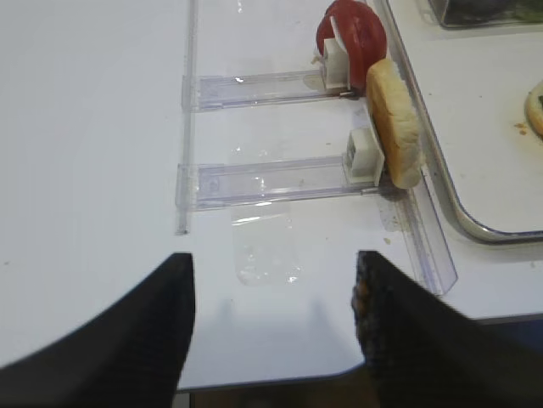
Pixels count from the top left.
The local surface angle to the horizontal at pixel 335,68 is 90 deg.
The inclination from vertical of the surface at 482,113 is 89 deg.
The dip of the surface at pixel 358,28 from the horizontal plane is 16 deg.
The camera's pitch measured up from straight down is 30 deg.
